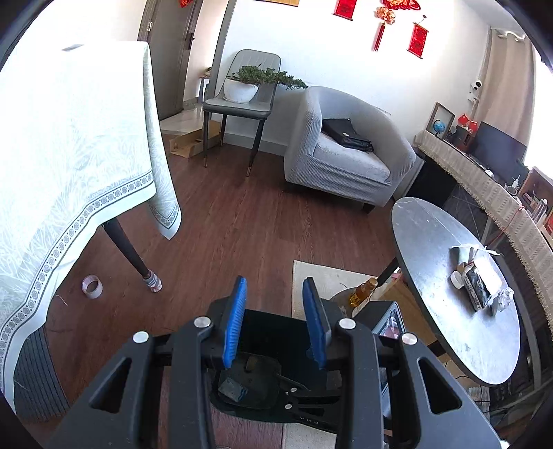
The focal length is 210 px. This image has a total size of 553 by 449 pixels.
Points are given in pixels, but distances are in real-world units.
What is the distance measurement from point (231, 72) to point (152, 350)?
161.6 cm

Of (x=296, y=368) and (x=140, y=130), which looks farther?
(x=296, y=368)

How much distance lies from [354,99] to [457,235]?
1304 millimetres

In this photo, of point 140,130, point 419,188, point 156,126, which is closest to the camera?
point 140,130

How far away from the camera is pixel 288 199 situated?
4.039 ft

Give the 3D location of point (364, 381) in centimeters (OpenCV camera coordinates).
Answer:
(2.7, 4.6, 4.8)

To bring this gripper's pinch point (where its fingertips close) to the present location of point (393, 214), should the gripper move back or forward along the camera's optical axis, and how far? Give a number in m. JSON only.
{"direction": "forward", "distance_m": 0.209}

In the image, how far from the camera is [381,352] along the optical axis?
0.07 metres

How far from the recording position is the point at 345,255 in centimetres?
99.9

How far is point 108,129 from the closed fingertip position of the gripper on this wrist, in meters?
0.31

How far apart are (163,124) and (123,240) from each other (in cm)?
190.1

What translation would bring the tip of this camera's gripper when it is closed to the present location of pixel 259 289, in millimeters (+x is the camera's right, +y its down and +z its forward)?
(-57, 188, 629)

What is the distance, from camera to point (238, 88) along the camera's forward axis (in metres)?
1.05

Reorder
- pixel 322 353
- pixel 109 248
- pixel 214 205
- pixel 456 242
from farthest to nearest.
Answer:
1. pixel 214 205
2. pixel 109 248
3. pixel 456 242
4. pixel 322 353

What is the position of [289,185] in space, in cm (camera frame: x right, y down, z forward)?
(9.3, -27.8, 135.5)

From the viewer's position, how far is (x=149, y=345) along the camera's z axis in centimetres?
6.2

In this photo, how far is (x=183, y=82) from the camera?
1945mm

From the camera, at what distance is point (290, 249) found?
0.95 m

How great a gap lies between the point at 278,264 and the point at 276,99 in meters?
1.21

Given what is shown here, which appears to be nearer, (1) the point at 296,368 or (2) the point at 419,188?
(1) the point at 296,368

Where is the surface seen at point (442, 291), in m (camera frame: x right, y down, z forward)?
(0.241, 0.090, 0.225)

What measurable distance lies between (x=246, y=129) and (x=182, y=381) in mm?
1758

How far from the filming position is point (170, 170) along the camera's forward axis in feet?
3.94

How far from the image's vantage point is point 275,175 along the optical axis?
1.41 metres

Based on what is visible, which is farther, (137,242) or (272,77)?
(272,77)

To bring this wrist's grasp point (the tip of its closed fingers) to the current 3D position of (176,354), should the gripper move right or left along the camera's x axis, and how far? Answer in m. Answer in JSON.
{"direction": "left", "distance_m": 0.034}

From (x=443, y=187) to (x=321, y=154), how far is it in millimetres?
1233
